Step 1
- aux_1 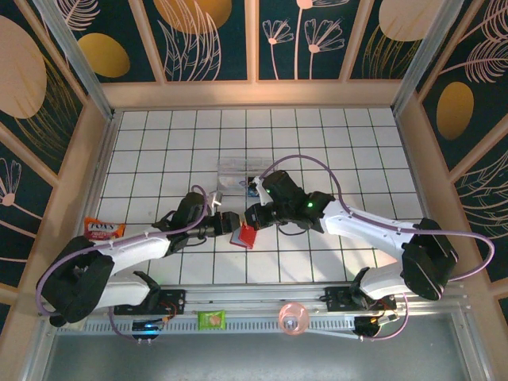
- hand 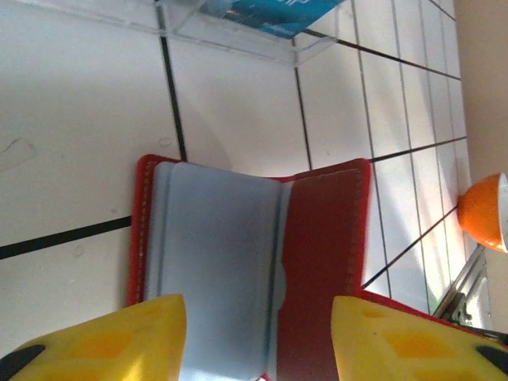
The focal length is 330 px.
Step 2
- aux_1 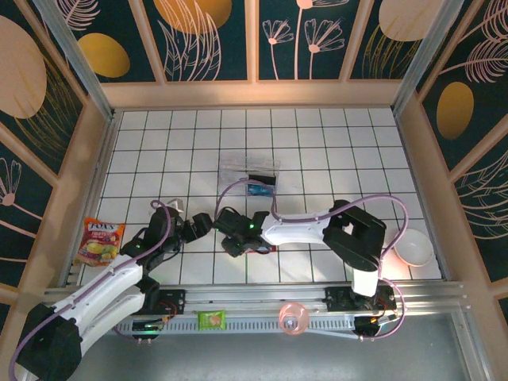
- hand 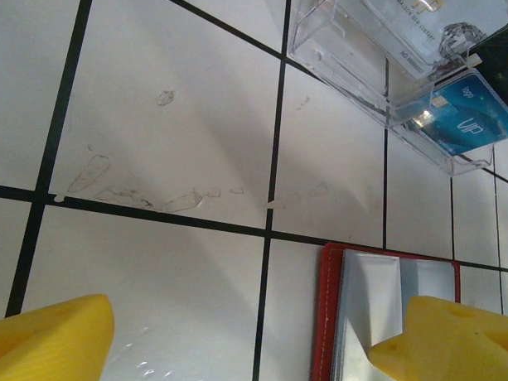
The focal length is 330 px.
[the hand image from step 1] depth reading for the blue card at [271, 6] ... 7 inches
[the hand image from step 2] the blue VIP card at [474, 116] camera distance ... 9 inches
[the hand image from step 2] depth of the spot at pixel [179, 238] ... 5 inches
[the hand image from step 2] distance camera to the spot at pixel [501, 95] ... 9 inches
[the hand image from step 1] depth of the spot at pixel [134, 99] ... 5 inches
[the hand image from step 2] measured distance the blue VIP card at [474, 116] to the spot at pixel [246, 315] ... 9 inches
